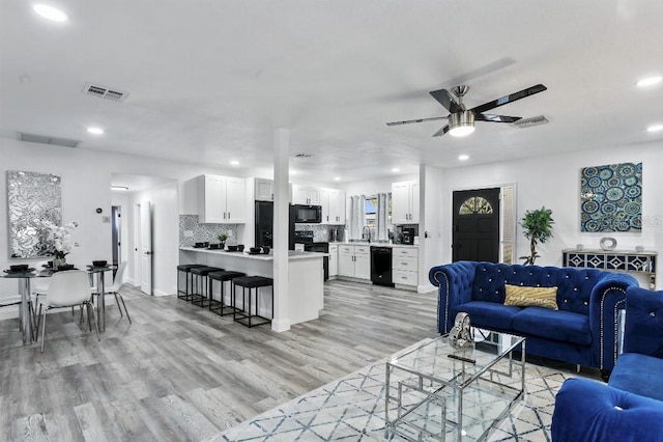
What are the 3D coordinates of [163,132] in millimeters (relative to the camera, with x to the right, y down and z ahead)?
(-2186, -1150, 4508)

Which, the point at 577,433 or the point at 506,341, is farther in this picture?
the point at 506,341

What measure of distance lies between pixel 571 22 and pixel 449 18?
754mm

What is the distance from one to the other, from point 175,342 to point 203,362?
763 mm

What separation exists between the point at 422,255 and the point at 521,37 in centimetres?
503

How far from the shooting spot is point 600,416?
1.14m

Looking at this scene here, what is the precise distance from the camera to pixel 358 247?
8016 mm

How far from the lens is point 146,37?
228cm

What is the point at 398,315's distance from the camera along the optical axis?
5086mm

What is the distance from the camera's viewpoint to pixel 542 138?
489 centimetres

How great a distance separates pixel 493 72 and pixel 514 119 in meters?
0.42

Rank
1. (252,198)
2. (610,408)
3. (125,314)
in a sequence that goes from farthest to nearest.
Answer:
(252,198)
(125,314)
(610,408)

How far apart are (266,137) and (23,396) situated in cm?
358

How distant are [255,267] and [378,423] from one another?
125 inches

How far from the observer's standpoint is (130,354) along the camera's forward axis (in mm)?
3543

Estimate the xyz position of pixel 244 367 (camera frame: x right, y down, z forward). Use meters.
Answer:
(-0.80, 1.35, 3.21)

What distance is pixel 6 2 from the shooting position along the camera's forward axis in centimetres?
188

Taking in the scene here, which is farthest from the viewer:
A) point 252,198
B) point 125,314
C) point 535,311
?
point 252,198

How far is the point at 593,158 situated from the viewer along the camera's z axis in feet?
18.3

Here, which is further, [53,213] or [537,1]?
[53,213]

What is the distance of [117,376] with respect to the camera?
9.97 feet

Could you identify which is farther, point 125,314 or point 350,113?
point 125,314

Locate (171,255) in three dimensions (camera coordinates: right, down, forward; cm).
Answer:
(-296, 64, 643)
